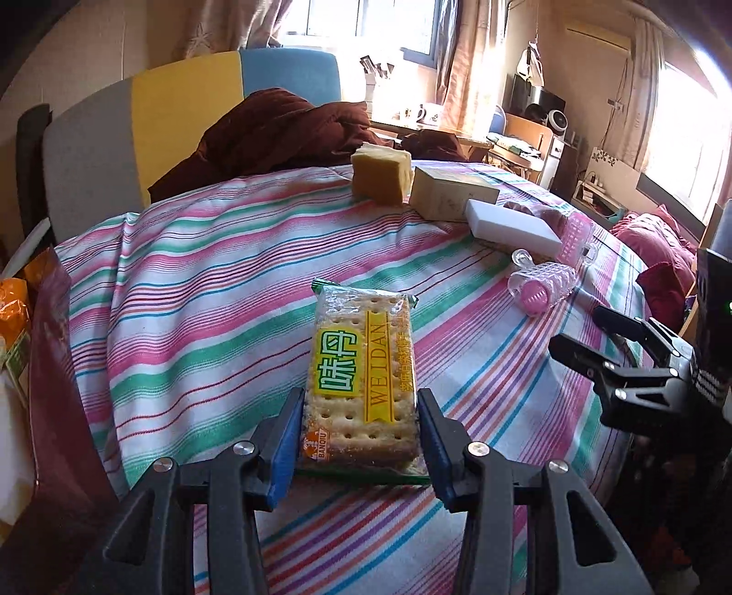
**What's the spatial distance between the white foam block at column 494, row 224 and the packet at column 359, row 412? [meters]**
Estimated: 0.214 m.

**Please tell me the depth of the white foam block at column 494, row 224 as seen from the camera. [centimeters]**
Looks like 22.7 cm.

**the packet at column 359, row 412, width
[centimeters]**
Best guess: 4.5 cm.

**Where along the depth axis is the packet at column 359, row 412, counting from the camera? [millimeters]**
It's 105 mm away.

